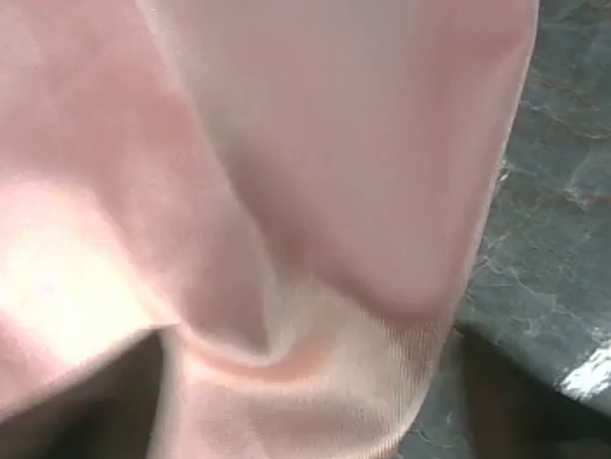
**Depth of the spot at pixel (267,234) from the viewer, in m? Roughly is fine. Digits only.**
0.22

**Is the spot at pixel (409,413) nearer than 0.5 m to the camera or not? True or false?**
true

**distance the spot at pixel (284,4) and the spot at pixel (395,359)
[m] Roughly is fine. Digits only.**
0.12

**What's the range from the camera to the spot at pixel (411,160), in m? Roughly is fine. Digits only.**
0.21

**distance camera the spot at pixel (395,359)
[m] Roughly is fine. Digits only.**
0.24

**I want to know how far the spot at pixel (348,252) is from the spot at pixel (411,160). [m] Roughly is fine. Digits only.**
0.04

